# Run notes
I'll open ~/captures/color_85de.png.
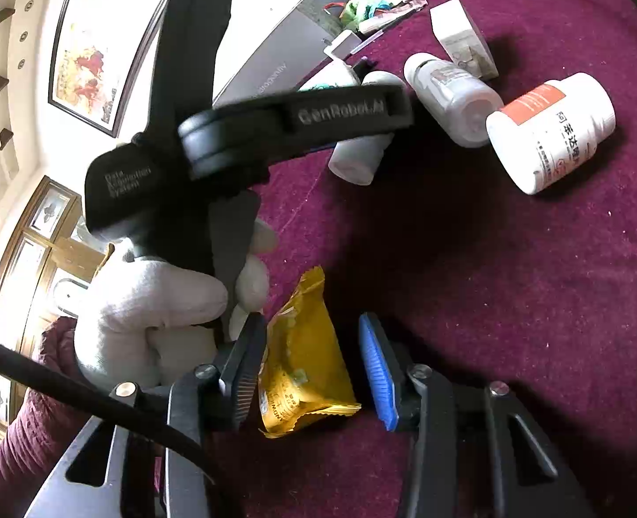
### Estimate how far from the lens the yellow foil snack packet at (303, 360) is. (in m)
Measured from the camera, the yellow foil snack packet at (303, 360) is 0.109m away.

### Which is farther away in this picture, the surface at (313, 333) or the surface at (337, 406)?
In terms of distance to the camera, between the surface at (313, 333) and the surface at (337, 406) the larger belongs to the surface at (313, 333).

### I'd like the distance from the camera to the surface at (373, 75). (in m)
From the viewpoint of this photo, the surface at (373, 75) is 0.155m away.

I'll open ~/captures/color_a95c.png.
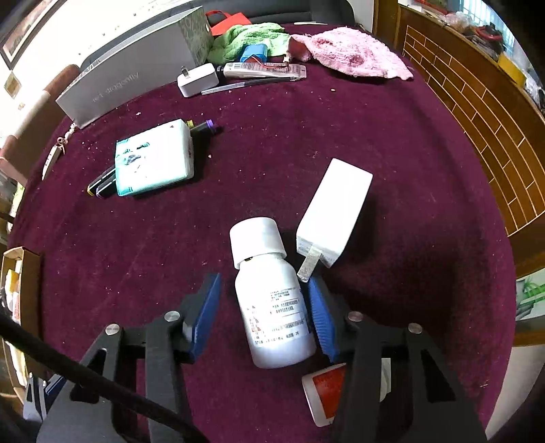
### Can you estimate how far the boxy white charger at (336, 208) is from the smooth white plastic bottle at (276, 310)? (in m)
The vector from the smooth white plastic bottle at (276, 310) to the boxy white charger at (336, 208) has a length of 0.054m.

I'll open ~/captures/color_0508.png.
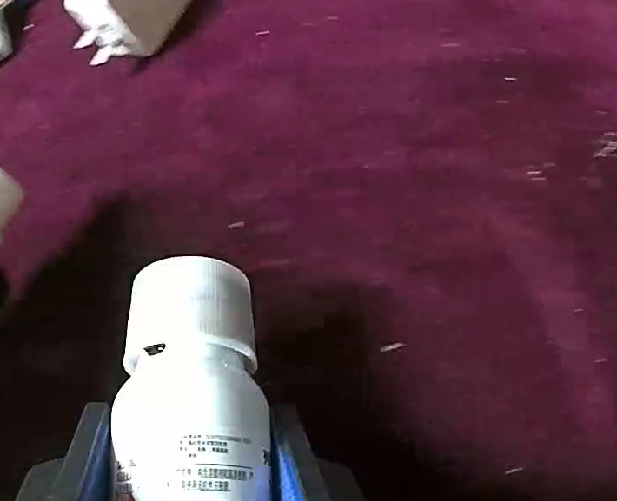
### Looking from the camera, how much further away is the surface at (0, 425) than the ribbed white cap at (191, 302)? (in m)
The camera's distance to the surface at (0, 425) is greater than its distance to the ribbed white cap at (191, 302) by 0.059m.

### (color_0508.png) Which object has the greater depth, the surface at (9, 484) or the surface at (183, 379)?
Comparing how far the surface at (9, 484) and the surface at (183, 379) are from the camera, the farther is the surface at (9, 484).

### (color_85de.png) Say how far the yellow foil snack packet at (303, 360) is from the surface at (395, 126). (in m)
The estimated distance from the surface at (395, 126) to the yellow foil snack packet at (303, 360) is 0.102m.

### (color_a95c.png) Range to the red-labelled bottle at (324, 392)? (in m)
The red-labelled bottle at (324, 392) appears at a camera distance of 0.071m.

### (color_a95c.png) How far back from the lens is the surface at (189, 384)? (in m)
The surface at (189, 384) lies at roughly 0.105m from the camera.

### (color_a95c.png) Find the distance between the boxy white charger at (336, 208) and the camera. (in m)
Relative to the camera, the boxy white charger at (336, 208) sits at a depth of 0.092m.

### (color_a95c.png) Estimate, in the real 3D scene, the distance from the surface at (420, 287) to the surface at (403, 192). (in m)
The direct distance between the surface at (420, 287) and the surface at (403, 192) works out to 0.072m.

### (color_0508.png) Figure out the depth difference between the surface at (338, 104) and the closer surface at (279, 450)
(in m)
The depth offset of the surface at (338, 104) relative to the surface at (279, 450) is 0.085m.

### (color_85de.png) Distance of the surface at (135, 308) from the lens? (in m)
From the lens, the surface at (135, 308) is about 0.085m away.

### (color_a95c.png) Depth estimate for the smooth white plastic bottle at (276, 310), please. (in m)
The camera's distance to the smooth white plastic bottle at (276, 310) comes out to 0.090m.

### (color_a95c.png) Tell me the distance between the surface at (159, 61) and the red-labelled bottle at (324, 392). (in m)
The distance of the surface at (159, 61) from the red-labelled bottle at (324, 392) is about 0.373m.

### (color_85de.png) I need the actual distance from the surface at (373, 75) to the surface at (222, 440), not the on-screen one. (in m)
The surface at (373, 75) and the surface at (222, 440) are 0.304m apart.

